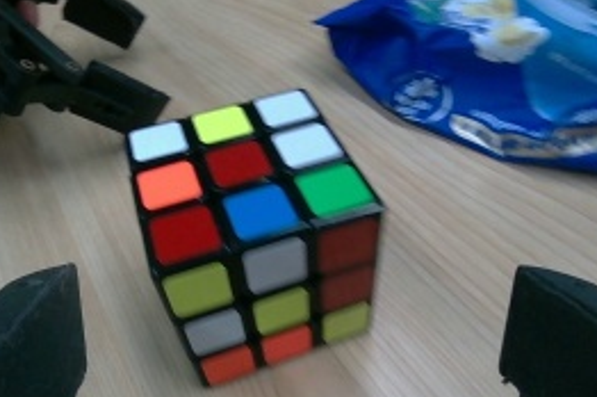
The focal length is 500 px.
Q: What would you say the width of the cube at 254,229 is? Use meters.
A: 0.057 meters.
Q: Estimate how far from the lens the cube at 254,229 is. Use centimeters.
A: 11.7 centimeters.
